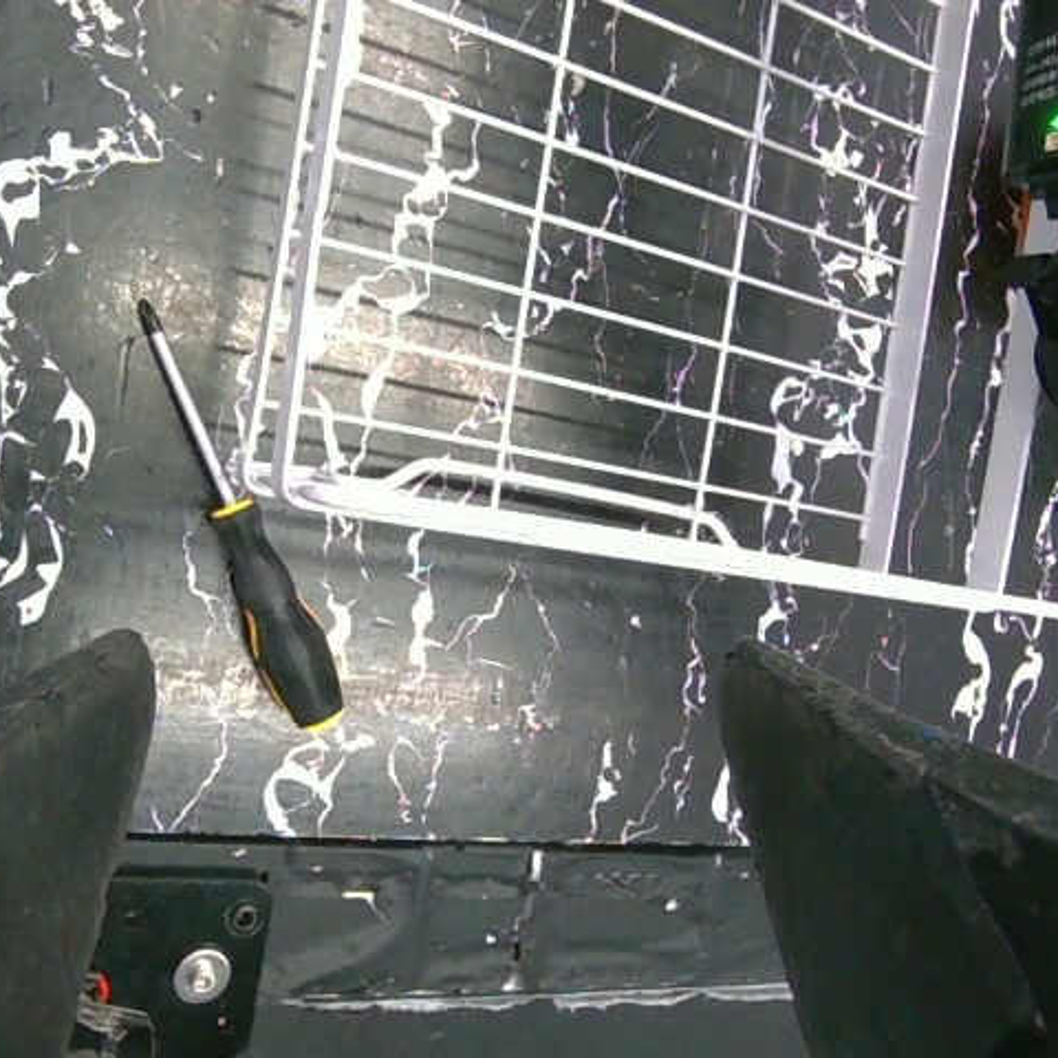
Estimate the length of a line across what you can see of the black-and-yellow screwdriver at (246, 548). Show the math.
Physical span ~ 15.8 cm
Endpoints: (140, 300), (324, 730)
Span in the image = sqrt((324 - 140)**2 + (730 - 300)**2) = 468 px
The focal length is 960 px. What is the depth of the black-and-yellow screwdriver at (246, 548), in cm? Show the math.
Distance from the camera = focal length * physical span / span in the image = 960 * 15.8 / 468 = 32.4 cm
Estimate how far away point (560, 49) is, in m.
0.37
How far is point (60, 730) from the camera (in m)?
0.11
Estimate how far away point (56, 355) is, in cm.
30.9
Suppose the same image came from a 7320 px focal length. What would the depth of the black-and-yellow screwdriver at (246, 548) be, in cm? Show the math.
Distance from the camera = focal length * physical span / span in the image = 7320 * 15.8 / 468 = 247.1 cm
